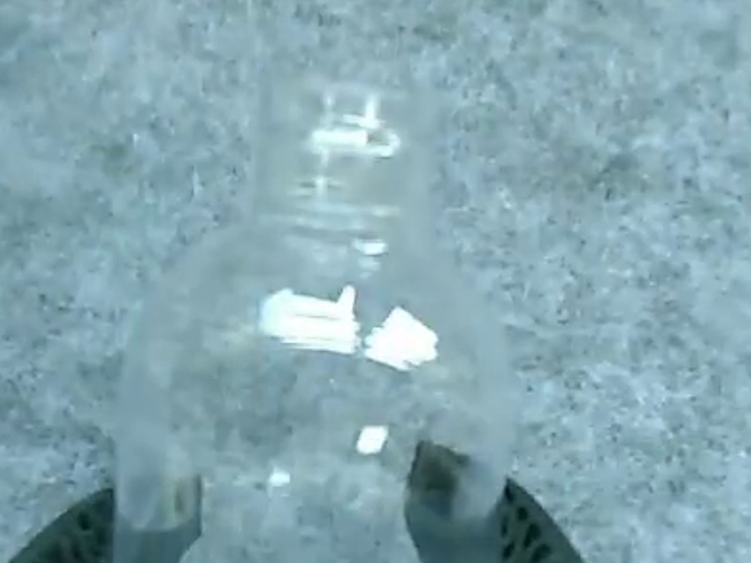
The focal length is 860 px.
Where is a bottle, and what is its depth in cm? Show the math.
Location: (315, 443)
Opposite edges: (119, 427), (506, 427)
Span in pixels = 506 - 119 = 387 px
True span: about 6.3 cm
Depth = focal length * true span / span in pixels = 860 * 6.3 / 387 = 14.0 cm
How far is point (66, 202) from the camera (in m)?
0.142
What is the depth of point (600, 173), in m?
0.154
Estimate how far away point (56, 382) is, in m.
0.138
